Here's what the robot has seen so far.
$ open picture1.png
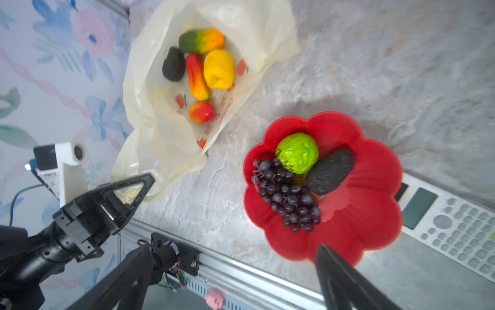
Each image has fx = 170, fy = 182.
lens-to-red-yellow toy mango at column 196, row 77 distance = 42.8 centimeters
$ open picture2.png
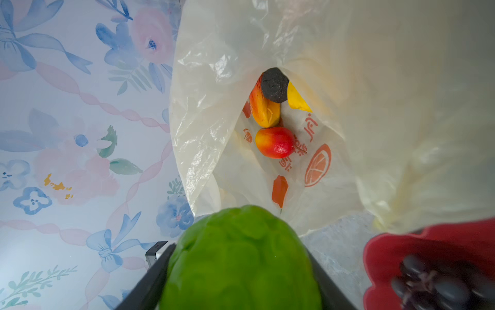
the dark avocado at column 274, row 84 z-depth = 23.8 centimeters
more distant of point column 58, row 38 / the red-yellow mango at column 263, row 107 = Point column 58, row 38
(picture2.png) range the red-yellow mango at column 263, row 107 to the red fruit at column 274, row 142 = 5.6 centimeters
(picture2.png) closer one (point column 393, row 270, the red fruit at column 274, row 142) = Point column 393, row 270
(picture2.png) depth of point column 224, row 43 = 14.2 centimeters
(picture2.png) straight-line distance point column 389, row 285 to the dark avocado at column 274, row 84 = 25.8 centimeters
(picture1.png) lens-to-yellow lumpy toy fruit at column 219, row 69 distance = 37.4 centimeters
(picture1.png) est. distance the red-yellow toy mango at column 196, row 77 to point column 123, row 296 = 42.8 centimeters
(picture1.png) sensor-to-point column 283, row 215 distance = 33.4 centimeters
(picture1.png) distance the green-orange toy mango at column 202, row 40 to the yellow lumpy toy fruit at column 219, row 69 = 10.6 centimeters
